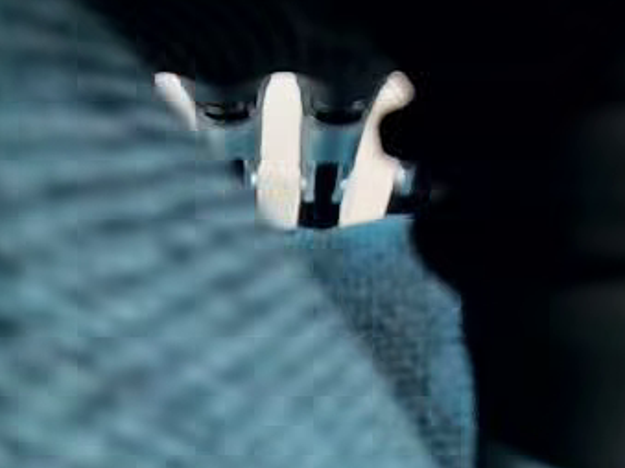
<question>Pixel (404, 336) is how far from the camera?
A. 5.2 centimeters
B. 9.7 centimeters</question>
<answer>B. 9.7 centimeters</answer>
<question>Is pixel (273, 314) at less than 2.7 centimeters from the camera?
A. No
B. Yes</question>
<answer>A. No</answer>
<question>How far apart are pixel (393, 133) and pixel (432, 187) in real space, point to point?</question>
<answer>0.9 centimeters.</answer>
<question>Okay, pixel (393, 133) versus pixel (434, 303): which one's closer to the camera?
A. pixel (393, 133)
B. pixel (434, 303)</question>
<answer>A. pixel (393, 133)</answer>
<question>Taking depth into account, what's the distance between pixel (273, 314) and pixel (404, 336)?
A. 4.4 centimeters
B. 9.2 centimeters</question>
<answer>A. 4.4 centimeters</answer>
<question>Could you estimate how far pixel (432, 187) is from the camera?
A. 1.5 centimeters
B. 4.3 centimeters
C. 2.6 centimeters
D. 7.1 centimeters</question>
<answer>D. 7.1 centimeters</answer>
